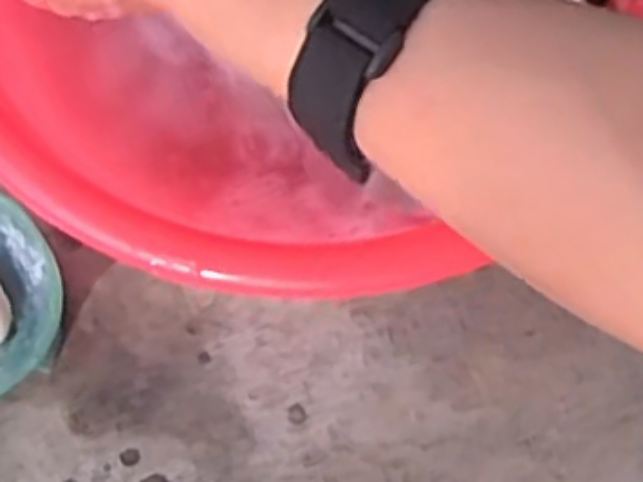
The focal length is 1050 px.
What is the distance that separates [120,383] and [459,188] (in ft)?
0.943

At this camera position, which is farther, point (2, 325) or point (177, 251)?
point (2, 325)

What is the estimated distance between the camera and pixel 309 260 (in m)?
0.402

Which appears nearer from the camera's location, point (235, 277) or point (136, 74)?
point (235, 277)

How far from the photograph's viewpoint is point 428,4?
0.282 m

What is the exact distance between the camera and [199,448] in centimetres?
50.3

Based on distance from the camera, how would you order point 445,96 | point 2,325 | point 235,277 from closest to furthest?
point 445,96 < point 235,277 < point 2,325

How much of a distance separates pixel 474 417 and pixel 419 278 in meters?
0.128

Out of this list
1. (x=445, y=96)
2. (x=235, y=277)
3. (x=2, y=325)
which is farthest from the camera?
(x=2, y=325)

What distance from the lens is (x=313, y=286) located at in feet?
1.317

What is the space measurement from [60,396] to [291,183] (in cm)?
15.3

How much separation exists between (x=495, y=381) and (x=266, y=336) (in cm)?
11.1

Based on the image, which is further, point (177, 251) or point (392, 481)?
point (392, 481)

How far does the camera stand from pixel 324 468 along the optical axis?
1.641ft

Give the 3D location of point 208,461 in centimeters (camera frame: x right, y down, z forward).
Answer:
(-5.3, 10.3, 50.2)

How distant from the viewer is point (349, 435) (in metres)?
0.502

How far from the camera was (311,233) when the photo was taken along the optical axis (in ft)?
1.544

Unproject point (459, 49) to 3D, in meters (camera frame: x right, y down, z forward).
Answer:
(0.036, -0.050, 0.269)

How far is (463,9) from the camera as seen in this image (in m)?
0.280

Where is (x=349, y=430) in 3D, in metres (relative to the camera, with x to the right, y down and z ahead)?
(0.013, 0.089, 0.502)

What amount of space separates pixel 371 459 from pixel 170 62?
0.681ft

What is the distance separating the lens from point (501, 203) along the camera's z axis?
0.849 ft

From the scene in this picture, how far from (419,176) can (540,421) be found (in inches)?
10.06
